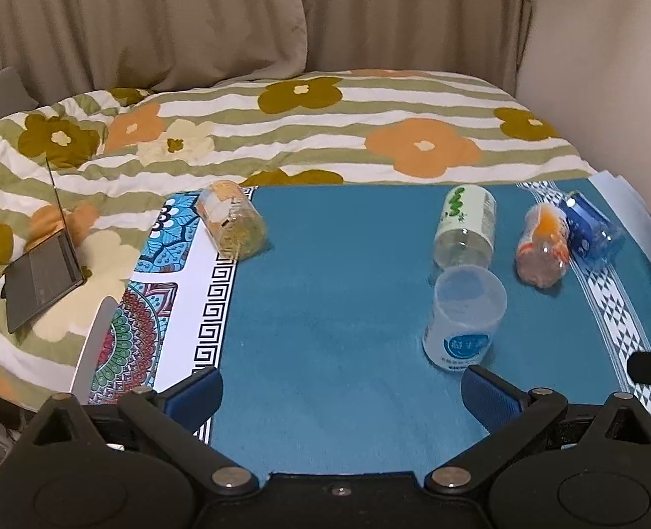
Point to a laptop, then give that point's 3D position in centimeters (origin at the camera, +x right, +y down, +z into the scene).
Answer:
(45, 272), at (-63.0, 0.8, 66.3)

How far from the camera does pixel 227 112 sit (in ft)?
3.500

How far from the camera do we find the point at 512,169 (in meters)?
0.802

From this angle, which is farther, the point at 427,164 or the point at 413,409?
the point at 427,164

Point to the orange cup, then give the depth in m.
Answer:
(543, 245), 0.328 m

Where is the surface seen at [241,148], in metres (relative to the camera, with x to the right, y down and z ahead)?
(-0.226, -0.311, 0.946)

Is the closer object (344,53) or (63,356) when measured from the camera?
(63,356)

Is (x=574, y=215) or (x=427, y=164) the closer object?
(x=574, y=215)

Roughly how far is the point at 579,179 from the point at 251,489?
0.646 metres

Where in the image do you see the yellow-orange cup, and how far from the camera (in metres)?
(231, 218), 0.372 metres

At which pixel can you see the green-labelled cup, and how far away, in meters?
[466, 228], 0.332 meters

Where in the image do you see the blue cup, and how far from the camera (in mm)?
[592,230], 344 mm

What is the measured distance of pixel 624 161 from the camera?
791 millimetres

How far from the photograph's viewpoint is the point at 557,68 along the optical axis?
99.6 centimetres

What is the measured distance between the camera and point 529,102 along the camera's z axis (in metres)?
1.234

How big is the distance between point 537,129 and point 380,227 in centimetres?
82.8

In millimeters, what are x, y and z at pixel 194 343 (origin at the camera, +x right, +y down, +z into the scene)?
(-126, 74, 338)

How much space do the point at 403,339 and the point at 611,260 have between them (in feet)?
0.968

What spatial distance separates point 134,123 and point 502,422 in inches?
52.84

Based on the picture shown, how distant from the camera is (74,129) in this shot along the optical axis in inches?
40.91

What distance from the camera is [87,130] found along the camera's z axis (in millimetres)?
1073

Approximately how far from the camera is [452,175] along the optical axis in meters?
0.804

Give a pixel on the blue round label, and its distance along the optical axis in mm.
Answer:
[467,346], 267 mm
